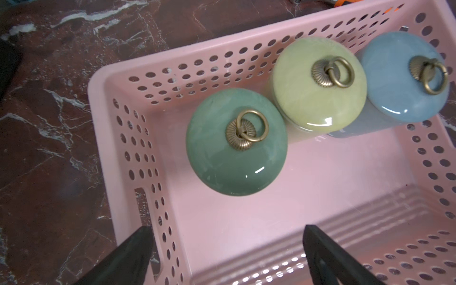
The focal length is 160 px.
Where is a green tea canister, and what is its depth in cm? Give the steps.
Position in the image: (237, 158)
Edges: (185, 142), (287, 142)
Size in pixels = 287 - 185 = 102 px
True size ≈ 7.8 cm
Distance from the camera = focal length × true size / size in pixels = 160 × 7.8 / 102 = 12.2 cm
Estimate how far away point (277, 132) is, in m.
0.121
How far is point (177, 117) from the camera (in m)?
0.205
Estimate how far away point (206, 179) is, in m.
0.116
